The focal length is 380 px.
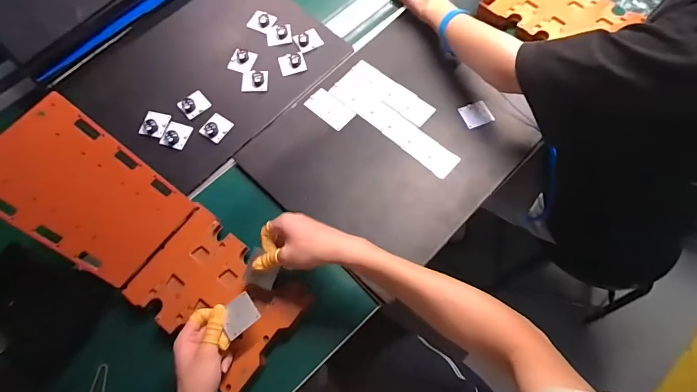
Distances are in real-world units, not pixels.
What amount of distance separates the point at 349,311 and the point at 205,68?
52.9cm

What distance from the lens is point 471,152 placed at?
0.640 m

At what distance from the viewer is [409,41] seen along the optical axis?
734 millimetres

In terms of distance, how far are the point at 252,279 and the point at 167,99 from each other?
0.395 m

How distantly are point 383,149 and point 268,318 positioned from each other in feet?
1.062

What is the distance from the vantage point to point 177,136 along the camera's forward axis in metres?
0.676

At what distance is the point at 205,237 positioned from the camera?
0.586 metres

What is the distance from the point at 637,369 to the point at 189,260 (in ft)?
4.173

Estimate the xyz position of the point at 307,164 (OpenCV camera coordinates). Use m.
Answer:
(-0.071, -0.054, 0.664)

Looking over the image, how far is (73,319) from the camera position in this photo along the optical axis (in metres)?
0.561

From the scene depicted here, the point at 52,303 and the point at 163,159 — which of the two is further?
the point at 163,159

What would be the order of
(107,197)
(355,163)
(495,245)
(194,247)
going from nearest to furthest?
(107,197), (194,247), (355,163), (495,245)

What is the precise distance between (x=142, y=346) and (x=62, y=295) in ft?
0.462

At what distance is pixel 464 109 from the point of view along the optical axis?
0.666 m

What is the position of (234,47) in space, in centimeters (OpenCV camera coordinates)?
(-22.2, -29.0, 75.0)

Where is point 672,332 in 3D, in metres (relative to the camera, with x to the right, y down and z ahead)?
(0.950, 0.402, 1.128)

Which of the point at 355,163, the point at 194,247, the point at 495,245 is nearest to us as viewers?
the point at 194,247

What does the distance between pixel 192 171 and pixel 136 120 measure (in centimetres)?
14.3

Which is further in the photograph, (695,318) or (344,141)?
(695,318)

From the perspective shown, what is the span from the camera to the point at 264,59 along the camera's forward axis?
73.4 cm

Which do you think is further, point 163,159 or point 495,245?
point 495,245

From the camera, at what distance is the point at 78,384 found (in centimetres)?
54.5

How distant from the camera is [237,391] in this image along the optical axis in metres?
0.499
